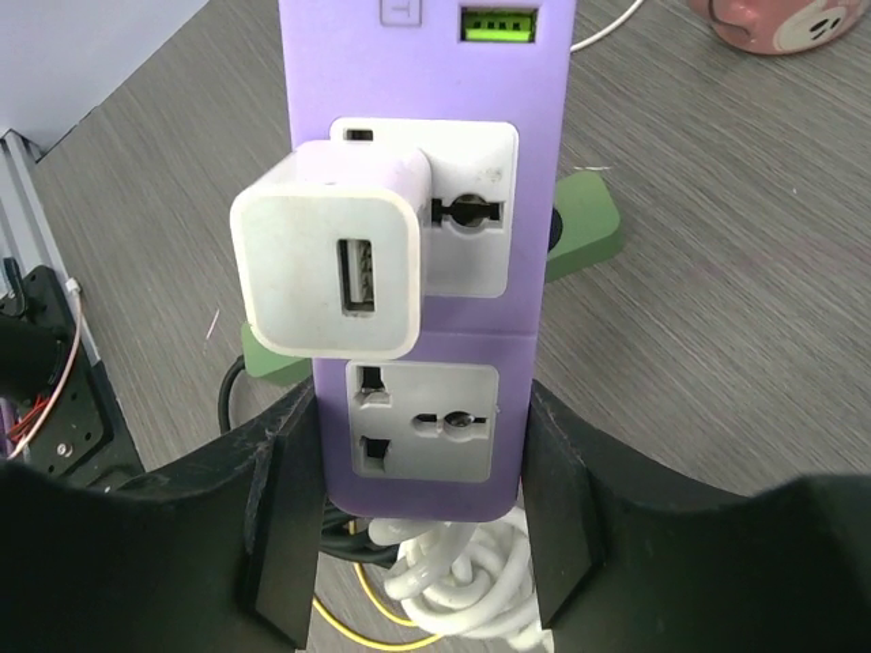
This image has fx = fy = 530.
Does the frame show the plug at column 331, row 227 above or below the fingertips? Above
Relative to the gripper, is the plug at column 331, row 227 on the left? Yes
